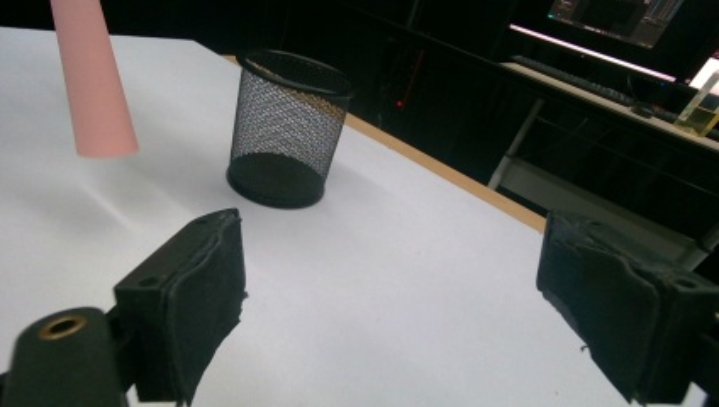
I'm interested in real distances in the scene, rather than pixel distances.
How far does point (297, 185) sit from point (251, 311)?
11.2 centimetres

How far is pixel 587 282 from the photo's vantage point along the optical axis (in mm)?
78

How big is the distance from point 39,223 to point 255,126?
136 millimetres

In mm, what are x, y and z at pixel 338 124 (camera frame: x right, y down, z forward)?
(-15, -59, 276)

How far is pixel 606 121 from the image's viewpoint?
3.099ft

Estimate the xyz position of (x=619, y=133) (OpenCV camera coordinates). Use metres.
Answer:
(1.027, -0.276, 1.439)

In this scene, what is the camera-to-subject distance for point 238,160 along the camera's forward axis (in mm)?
281

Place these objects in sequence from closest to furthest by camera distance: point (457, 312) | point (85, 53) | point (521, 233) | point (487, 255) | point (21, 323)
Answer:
point (21, 323) → point (85, 53) → point (457, 312) → point (487, 255) → point (521, 233)

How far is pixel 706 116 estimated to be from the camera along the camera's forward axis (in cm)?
106.6

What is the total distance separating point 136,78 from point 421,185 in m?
0.342

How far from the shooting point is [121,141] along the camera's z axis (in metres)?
0.198

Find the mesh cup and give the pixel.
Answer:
(282, 128)

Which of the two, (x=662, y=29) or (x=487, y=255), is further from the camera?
(x=662, y=29)

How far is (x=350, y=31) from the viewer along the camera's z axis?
1.608 metres

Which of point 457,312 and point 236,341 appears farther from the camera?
point 457,312

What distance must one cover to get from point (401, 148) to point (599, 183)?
134.9 cm

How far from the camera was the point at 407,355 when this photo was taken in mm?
207

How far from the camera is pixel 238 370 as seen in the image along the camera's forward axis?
17.1 cm
